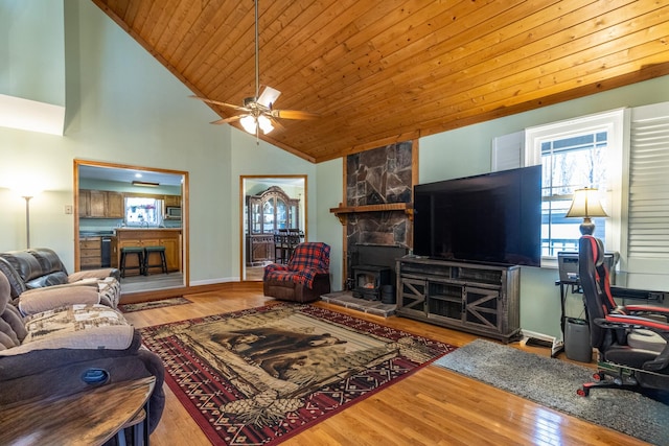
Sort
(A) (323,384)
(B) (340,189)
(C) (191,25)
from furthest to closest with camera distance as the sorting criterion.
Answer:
(B) (340,189) > (C) (191,25) > (A) (323,384)

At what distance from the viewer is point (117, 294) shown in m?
3.99

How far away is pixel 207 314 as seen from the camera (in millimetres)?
4348

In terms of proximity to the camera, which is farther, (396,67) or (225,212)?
(225,212)

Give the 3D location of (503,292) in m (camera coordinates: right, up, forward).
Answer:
(1.78, -0.74, 3.29)

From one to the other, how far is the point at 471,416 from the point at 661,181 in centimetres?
262

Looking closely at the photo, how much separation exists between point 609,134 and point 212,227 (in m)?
5.87

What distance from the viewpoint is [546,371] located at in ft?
8.65

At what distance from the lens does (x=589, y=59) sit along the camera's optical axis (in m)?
2.78

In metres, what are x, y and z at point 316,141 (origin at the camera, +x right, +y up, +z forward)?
(-0.33, 1.48, 5.67)

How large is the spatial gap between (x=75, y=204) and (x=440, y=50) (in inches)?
212

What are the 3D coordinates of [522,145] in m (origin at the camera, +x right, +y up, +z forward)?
(2.12, 0.87, 3.52)

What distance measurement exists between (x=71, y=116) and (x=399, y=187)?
5020 millimetres

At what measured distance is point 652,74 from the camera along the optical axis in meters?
2.74

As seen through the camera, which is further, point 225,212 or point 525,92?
point 225,212

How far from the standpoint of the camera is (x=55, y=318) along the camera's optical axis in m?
2.07

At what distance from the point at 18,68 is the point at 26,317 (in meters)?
2.69

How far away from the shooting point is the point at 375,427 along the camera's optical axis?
194cm

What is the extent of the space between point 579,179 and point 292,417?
3480mm

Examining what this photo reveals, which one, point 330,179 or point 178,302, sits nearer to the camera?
point 178,302

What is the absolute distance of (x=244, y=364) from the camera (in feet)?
9.15

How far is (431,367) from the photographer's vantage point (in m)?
2.74

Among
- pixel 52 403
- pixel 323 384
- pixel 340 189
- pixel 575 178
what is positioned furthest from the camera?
pixel 340 189
